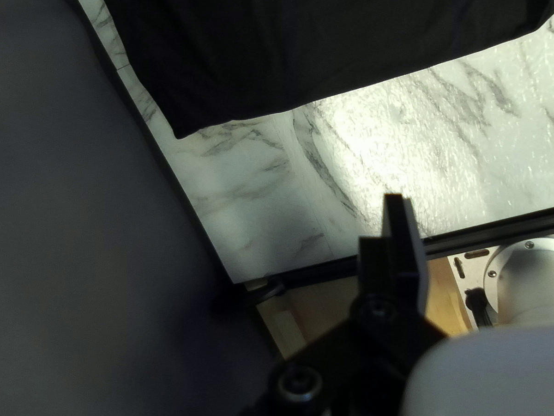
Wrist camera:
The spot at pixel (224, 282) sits 711mm from the camera.
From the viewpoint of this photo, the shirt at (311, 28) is 514mm away.
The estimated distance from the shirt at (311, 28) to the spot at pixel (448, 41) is 139mm.
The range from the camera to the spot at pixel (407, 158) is 538mm.
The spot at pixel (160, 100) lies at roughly 605mm from the camera.
